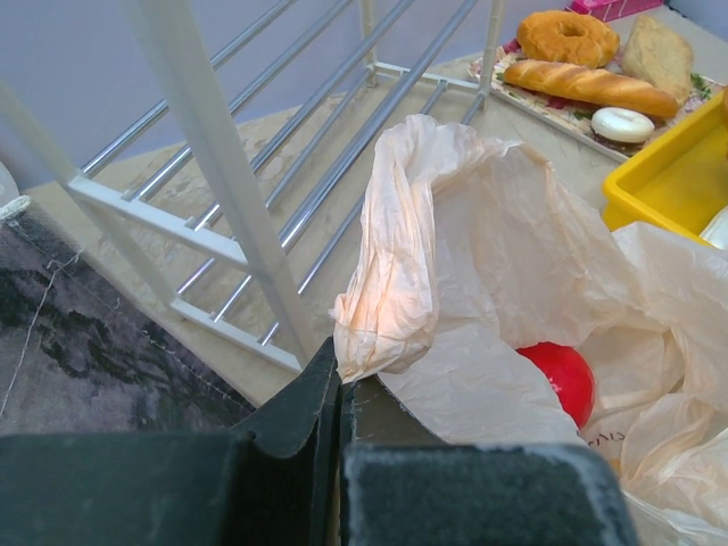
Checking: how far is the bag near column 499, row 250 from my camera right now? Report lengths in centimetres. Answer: 24.5 centimetres
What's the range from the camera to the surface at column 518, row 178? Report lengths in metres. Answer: 0.220 metres
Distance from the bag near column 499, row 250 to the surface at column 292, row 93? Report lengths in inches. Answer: 20.1 inches
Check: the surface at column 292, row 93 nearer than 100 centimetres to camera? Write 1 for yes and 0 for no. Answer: 1
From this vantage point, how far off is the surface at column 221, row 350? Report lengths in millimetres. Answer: 439 millimetres
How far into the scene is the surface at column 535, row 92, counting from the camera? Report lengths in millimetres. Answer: 613 millimetres
